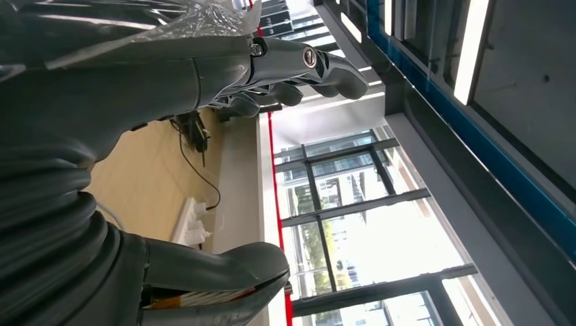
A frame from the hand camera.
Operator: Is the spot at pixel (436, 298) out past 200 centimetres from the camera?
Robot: yep
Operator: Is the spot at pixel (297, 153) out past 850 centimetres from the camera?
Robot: nope
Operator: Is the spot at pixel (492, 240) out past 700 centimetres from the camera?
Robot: nope
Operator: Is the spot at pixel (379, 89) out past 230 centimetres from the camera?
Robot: yep
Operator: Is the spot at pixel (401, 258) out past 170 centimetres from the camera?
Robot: yep
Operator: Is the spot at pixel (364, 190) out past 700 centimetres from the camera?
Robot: nope
